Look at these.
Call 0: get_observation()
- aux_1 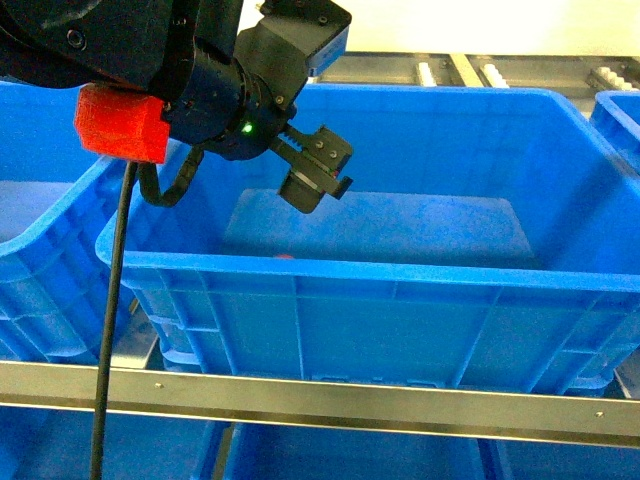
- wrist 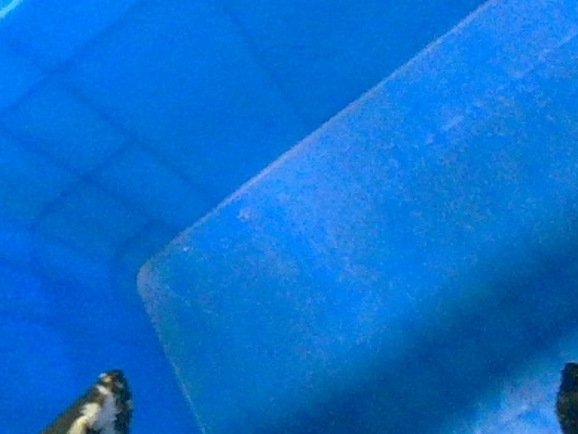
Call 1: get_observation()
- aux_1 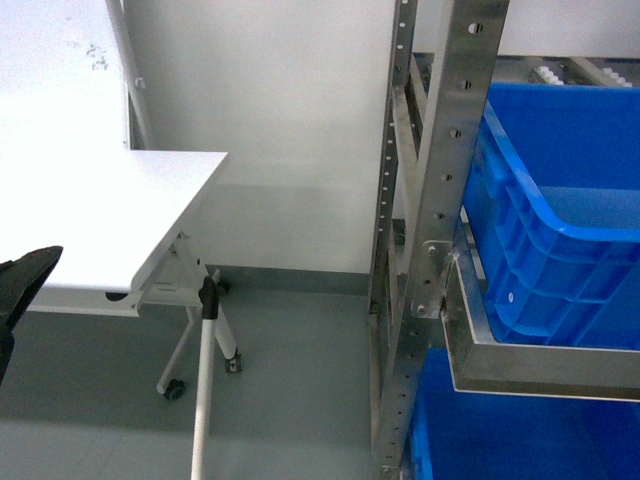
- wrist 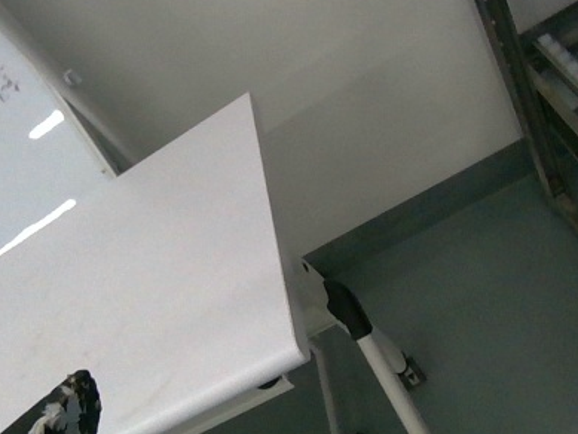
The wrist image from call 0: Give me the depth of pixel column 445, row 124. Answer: Close to 11.6 in.
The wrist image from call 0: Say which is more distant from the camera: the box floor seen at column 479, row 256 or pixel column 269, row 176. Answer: Pixel column 269, row 176 lies farther out.
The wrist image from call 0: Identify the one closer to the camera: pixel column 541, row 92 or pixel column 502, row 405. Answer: Pixel column 502, row 405 is nearer the lens.
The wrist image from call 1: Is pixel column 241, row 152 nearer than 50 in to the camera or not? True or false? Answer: true
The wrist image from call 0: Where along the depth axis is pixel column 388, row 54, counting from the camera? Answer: The depth is 11.7 in.
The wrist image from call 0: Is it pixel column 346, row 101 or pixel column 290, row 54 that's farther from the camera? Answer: Farther: pixel column 346, row 101
